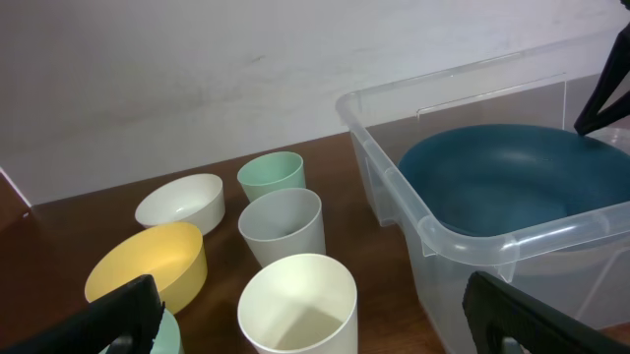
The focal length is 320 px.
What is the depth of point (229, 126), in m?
0.60
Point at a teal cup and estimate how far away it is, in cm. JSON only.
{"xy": [272, 172], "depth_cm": 39.9}
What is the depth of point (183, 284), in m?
0.31
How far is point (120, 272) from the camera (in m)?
0.35
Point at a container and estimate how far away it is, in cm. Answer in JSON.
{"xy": [561, 259], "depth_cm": 16.0}
